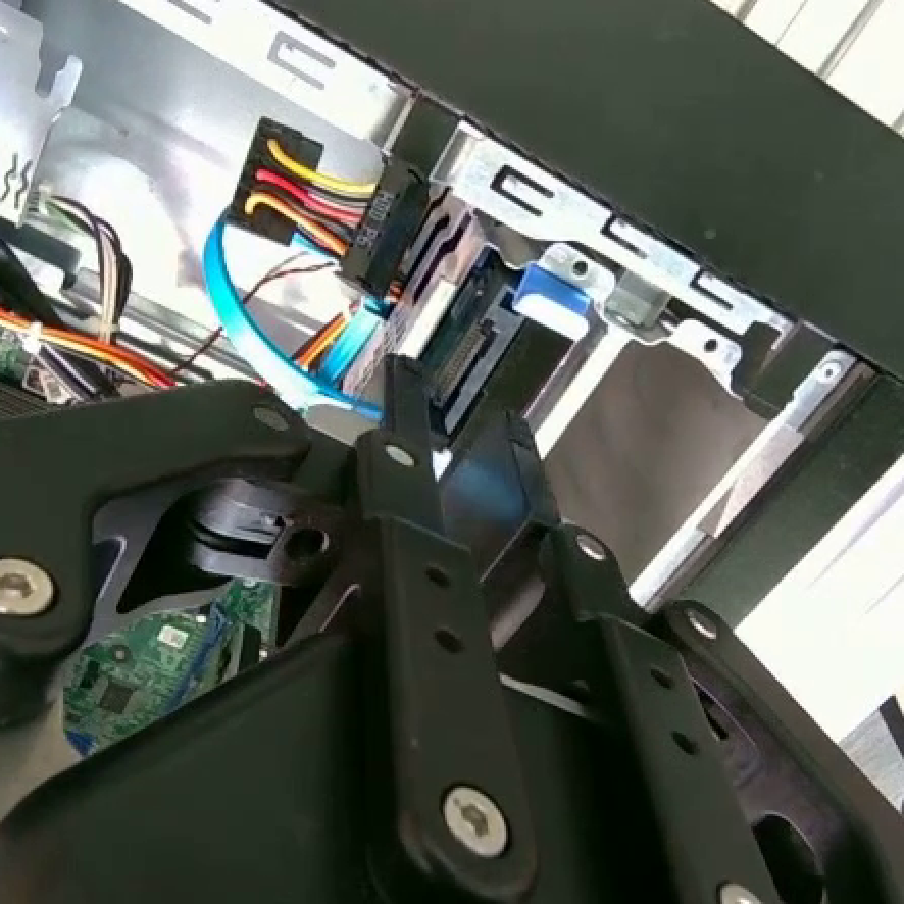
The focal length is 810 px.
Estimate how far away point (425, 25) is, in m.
0.136
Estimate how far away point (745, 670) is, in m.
0.114
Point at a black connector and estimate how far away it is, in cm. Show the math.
Position in the image: (396, 213)
Edges: (361, 289), (414, 170)
Apparent span = √((414 − 361)² + (289 − 170)²) = 130 px
Physical span ≈ 2.3 cm
Depth = focal length × physical span / apparent span = 810 × 2.3 / 130 = 14.3 cm
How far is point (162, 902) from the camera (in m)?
0.056
